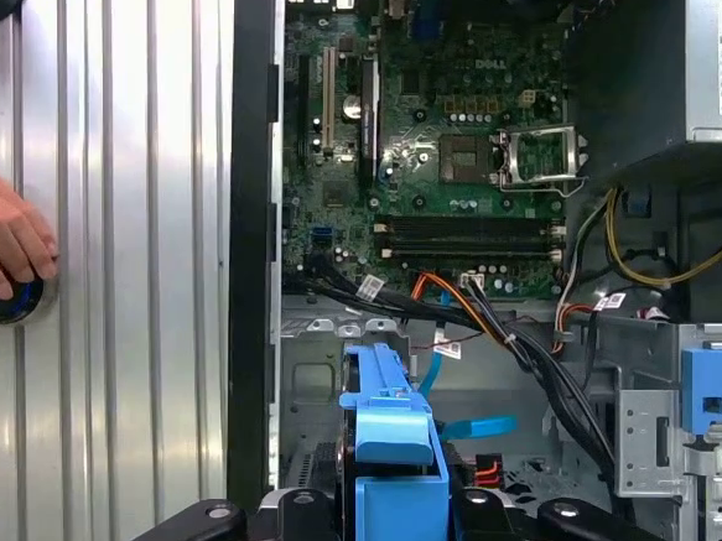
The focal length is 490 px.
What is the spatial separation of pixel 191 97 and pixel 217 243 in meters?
0.13

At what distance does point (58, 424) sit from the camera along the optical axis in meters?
0.42

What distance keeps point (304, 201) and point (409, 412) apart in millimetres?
316

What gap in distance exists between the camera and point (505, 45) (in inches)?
16.84

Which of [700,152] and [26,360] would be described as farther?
[26,360]

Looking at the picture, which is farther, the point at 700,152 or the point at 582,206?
the point at 582,206

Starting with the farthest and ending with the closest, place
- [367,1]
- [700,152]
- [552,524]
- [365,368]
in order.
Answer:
[367,1] → [700,152] → [365,368] → [552,524]

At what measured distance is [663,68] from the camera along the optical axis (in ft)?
1.01

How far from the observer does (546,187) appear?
41.6cm

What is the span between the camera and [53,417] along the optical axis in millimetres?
422

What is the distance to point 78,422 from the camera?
1.385 feet

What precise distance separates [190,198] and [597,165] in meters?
0.34

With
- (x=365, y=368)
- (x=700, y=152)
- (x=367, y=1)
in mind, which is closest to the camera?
(x=365, y=368)

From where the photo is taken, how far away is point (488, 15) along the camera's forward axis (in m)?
0.40

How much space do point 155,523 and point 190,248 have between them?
244mm

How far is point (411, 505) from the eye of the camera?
10.8 centimetres

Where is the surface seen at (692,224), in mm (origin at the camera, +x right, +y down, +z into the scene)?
(284, -39, 424)

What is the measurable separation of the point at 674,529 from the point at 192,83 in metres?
0.48

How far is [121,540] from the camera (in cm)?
42.1

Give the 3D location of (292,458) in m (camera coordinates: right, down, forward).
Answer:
(-0.057, 0.157, 0.407)

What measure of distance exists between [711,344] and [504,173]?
205mm

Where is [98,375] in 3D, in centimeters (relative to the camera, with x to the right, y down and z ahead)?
(-23.1, 9.3, 42.4)
